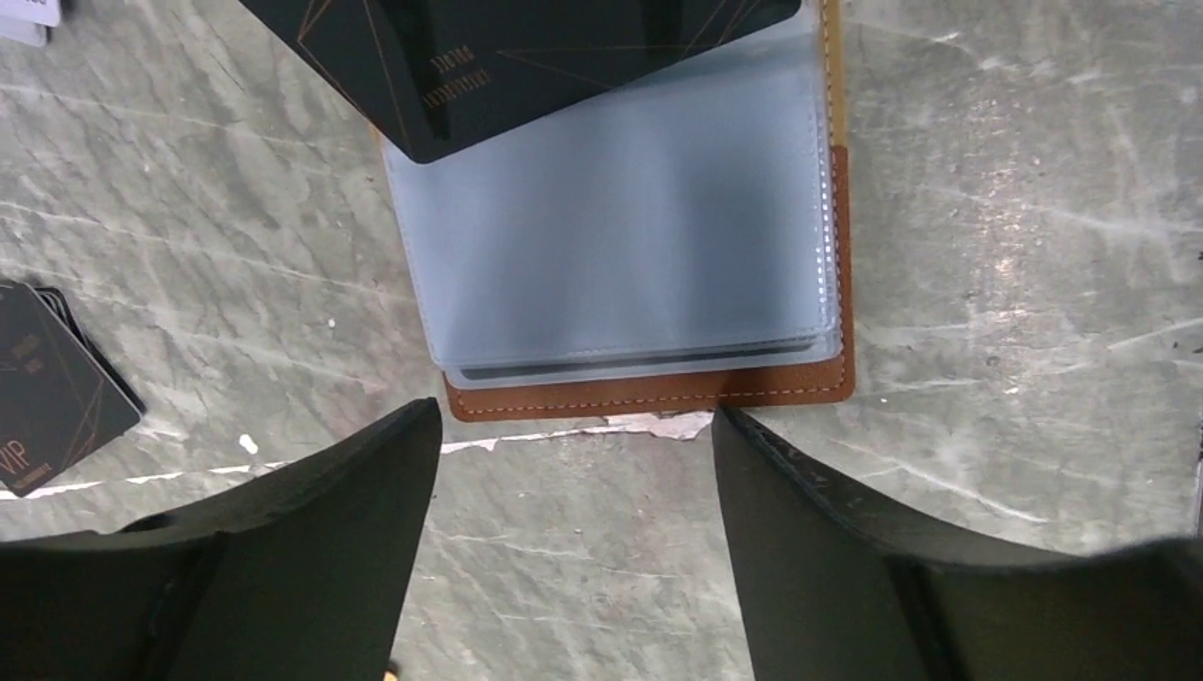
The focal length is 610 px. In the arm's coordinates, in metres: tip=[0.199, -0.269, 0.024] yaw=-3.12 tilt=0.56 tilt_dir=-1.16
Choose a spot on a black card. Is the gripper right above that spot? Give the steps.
Black card: pixel (68, 410)
Going straight down, the gripper lands at: (582, 404)
Offset right in the picture ≈ -0.179 m
Offset up in the picture ≈ -0.026 m
Picture right, in the arm's axes = (cos(yaw), sin(yaw)) = (cos(-3.12), sin(-3.12)) = (-1.000, -0.022)
Picture up, in the arm's axes = (-sin(yaw), cos(yaw)) = (0.022, -1.000)
Move = offset right * picture right + offset up * picture up = -0.179 * (-1.000, -0.022) + (-0.026) * (0.022, -1.000) = (0.178, 0.030) m
Goal = tip + move = (0.199, -0.269) + (0.178, 0.030) = (0.377, -0.239) m
Length of the move = sqrt(0.178^2 + 0.030^2) = 0.181 m
Lined up (within 0.02 m)? 0.181 >= 0.02, so no
